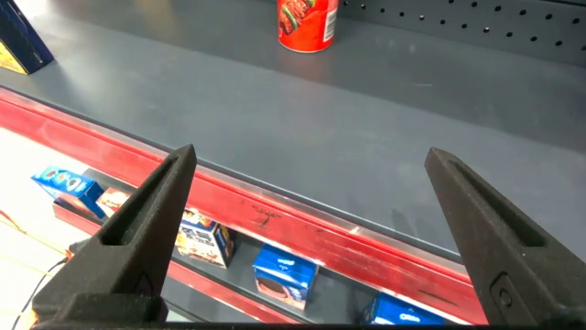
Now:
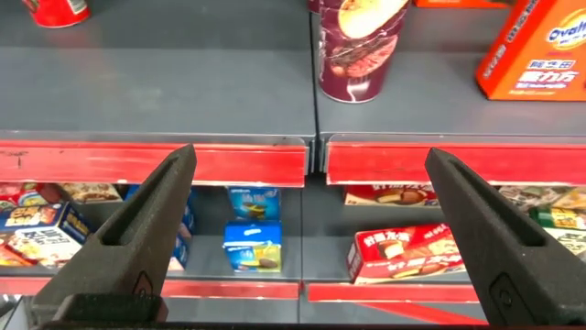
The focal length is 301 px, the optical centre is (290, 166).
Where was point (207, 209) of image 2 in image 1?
hidden
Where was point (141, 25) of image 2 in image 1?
[388, 69]
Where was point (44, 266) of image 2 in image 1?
[178, 252]
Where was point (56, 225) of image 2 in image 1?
[211, 232]
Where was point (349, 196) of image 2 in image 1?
hidden
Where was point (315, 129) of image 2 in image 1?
out of view
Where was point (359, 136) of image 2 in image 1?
out of view
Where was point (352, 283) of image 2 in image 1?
out of view
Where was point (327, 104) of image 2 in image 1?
out of view
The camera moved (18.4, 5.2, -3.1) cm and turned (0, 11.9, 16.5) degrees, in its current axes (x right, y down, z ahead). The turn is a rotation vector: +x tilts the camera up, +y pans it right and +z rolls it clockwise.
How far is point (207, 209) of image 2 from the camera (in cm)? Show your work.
In image 1: hidden, so can't triangulate
Estimated depth ≈ 61.7 cm
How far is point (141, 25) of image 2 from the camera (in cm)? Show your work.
In image 1: (388, 69)
Lens distortion: small
With the camera's turn undone = (388, 69) rotated by (0, -11.9, -16.5) degrees = (293, 58)
Shift in x = 293 − 141 = 152 px
Pixels from centre = 293 − 290 = 3 px
Depth = (focal length × move right − pixels from centre × move ahead) ÷ shift = (301 × 18.4 − 3 × (-3.1)) ÷ 152 = (5538.4 − (-9.3)) ÷ 152 = 5547.7 ÷ 152 = 36.5 cm
